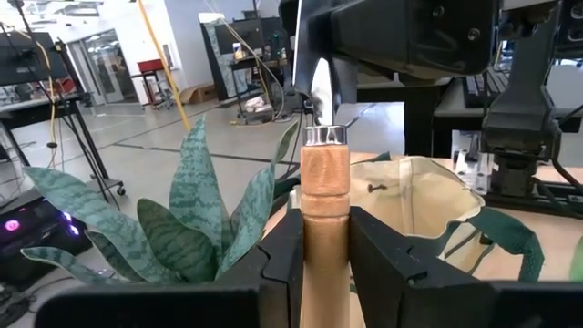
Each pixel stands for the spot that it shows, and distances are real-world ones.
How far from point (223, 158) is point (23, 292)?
2.075 meters

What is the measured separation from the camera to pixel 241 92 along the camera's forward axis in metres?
5.119

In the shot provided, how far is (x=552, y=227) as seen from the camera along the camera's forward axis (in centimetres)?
40.7

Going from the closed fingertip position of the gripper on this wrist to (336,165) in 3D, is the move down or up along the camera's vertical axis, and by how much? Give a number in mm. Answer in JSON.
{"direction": "up", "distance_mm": 19}

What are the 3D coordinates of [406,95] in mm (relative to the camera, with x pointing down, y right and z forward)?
(-198, 313, 815)

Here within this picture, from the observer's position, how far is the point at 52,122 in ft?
7.604

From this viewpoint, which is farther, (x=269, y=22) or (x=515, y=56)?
(x=269, y=22)

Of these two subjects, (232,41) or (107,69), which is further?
(107,69)

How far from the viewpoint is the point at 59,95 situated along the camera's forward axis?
2.323m

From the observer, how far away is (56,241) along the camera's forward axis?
75.98 inches

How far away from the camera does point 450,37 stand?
0.128 metres

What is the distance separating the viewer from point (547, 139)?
40.4 centimetres

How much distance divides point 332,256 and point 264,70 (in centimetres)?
469.2

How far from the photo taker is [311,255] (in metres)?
0.095

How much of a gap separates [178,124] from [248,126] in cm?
142.4

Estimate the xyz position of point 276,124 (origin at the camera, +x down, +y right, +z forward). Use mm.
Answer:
(-615, -254, 4292)

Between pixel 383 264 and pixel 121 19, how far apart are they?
6833mm

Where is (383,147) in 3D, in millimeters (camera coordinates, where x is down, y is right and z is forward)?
(-192, 875, 2899)

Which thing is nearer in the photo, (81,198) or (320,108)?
(320,108)

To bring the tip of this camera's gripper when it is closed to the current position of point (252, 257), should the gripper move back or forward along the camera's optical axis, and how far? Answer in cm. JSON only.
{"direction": "back", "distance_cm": 4.1}

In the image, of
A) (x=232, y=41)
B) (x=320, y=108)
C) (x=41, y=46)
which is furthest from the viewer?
(x=232, y=41)

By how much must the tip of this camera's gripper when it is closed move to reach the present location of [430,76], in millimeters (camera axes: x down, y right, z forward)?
(-61, 54, 29)

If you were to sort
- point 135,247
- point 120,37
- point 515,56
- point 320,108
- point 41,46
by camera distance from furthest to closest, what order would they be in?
point 120,37 > point 41,46 > point 515,56 > point 135,247 > point 320,108

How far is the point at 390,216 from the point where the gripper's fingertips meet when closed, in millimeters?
272

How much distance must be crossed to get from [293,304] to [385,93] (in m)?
0.857

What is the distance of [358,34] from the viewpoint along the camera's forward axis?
0.105 m

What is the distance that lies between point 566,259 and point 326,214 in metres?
0.420
